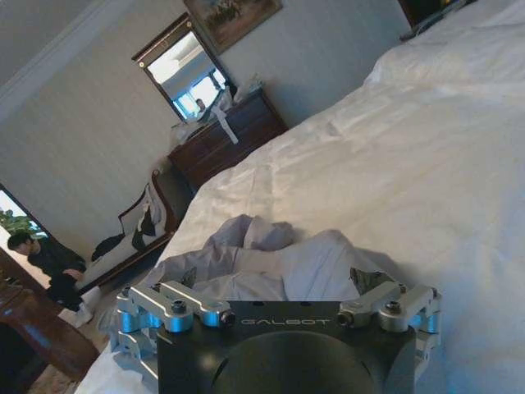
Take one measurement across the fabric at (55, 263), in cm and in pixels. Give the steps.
True span ~ 34.1 cm
Endpoints: (48, 275), (66, 248)
Span in pixels = sqrt((66 - 48)**2 + (275 - 248)**2) = 32 px
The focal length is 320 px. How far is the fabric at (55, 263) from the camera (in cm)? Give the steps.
Distance = focal length * true span / span in pixels = 320 * 34.1 / 32 = 341.0 cm
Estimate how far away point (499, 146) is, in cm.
47.3
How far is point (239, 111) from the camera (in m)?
3.100
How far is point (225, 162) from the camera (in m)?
3.289
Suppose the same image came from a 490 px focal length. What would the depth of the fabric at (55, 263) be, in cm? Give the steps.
Distance = focal length * true span / span in pixels = 490 * 34.1 / 32 = 522.2 cm
